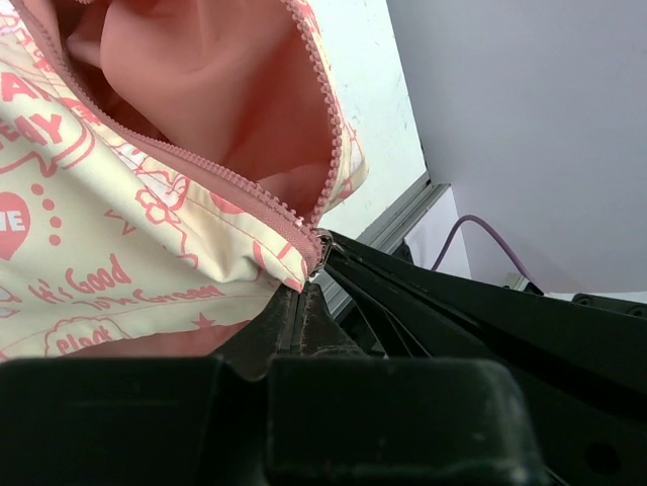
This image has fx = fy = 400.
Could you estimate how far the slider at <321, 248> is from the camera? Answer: Roughly 0.15 m
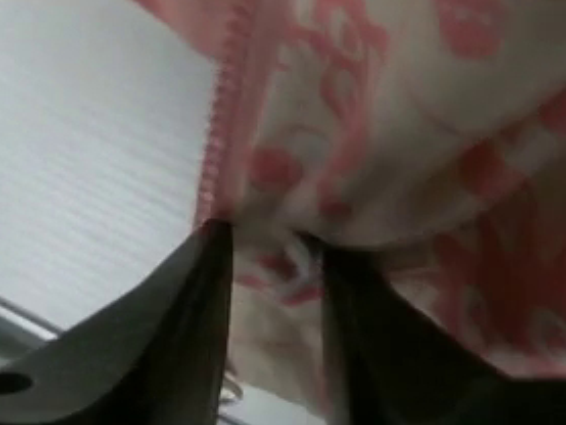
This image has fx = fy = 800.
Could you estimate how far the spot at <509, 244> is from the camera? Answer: Roughly 0.12 m
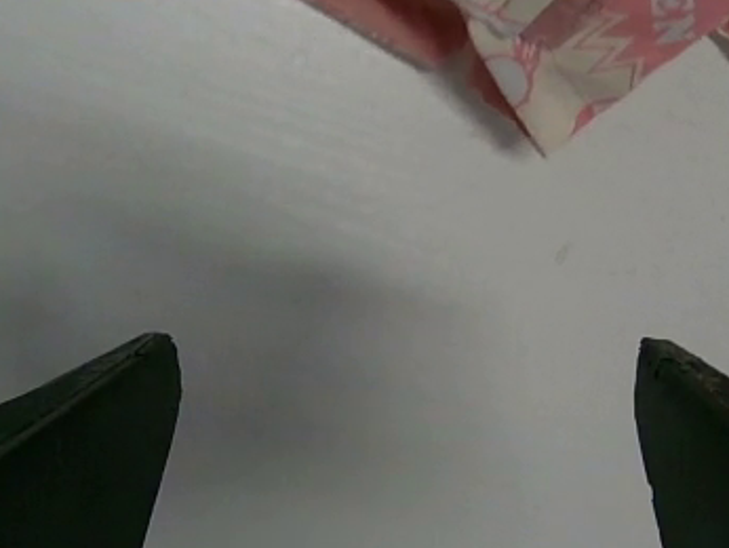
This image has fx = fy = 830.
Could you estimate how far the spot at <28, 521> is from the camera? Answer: Roughly 0.10 m
